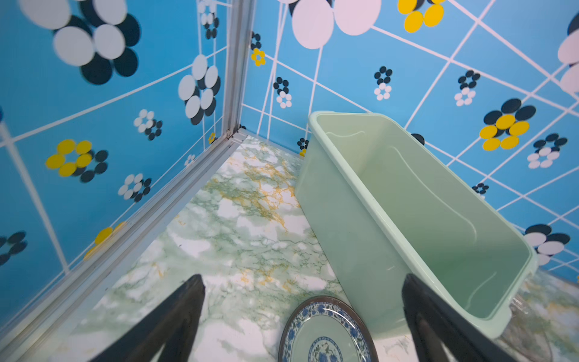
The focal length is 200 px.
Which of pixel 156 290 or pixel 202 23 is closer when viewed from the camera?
pixel 156 290

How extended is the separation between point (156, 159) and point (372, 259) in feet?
1.338

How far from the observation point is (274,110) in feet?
1.884

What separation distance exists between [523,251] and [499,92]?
1.012 ft

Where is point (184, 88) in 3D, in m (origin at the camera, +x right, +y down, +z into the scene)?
(-0.216, -0.144, 0.380)

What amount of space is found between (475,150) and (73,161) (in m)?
0.762

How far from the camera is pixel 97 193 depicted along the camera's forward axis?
29.2 centimetres

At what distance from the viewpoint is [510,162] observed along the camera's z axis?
504mm

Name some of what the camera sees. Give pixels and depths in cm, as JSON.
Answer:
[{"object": "bin", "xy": [331, 219], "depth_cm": 35.8}, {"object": "countertop", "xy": [244, 225], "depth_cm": 39.4}, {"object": "small blue plate", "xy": [326, 335], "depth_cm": 31.2}]

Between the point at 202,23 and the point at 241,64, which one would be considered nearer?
the point at 202,23

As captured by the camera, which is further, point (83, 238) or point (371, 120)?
point (371, 120)

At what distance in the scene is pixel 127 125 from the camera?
296mm

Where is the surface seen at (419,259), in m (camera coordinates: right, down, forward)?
(0.132, 0.093, 0.224)

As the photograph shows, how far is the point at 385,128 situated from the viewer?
47.8cm

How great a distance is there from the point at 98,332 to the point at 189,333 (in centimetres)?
28.1

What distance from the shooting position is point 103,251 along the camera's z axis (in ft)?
1.074

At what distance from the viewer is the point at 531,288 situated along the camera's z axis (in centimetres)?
53.0

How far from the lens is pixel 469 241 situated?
37.4 cm
